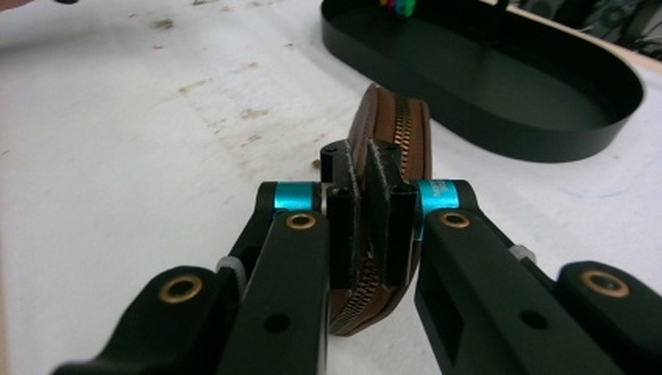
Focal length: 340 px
which nearer the pouch at (398, 128) or point (92, 285): pouch at (398, 128)
which nearer point (395, 125) or point (558, 74): point (395, 125)
which nearer point (380, 72) or point (498, 169): point (498, 169)
